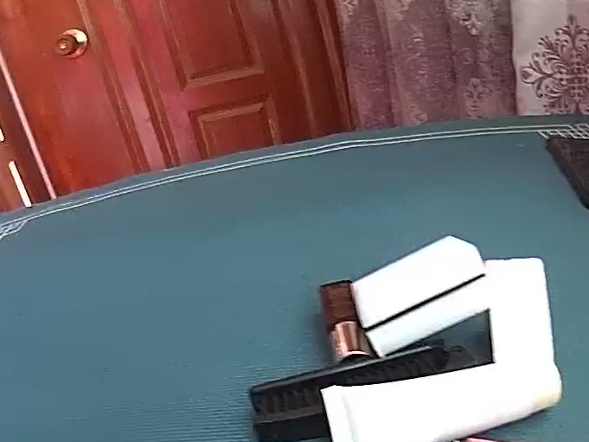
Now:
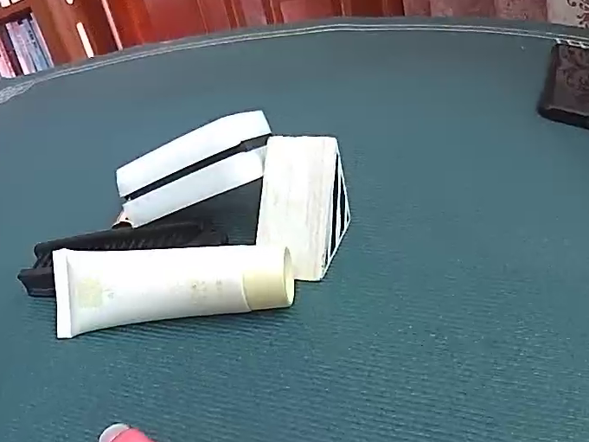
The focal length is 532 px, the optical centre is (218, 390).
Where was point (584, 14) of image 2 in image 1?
[549, 102]
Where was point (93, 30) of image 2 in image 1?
[24, 169]
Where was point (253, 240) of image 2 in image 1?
[491, 356]
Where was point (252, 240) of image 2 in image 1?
[489, 355]
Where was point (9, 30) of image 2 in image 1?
out of view
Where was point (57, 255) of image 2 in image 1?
[328, 394]
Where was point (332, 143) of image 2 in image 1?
[537, 264]
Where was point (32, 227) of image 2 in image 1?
[187, 370]
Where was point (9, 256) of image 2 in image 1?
[181, 405]
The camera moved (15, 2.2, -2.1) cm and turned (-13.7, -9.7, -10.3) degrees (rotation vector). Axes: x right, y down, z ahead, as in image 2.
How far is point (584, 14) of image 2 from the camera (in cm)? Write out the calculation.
Same point in image 1: (549, 102)
Lens distortion: too large to triangulate
Depth: about 31.4 cm
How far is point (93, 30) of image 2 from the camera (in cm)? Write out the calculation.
Same point in image 1: (24, 169)
Lens distortion: too large to triangulate
Depth: about 107.4 cm
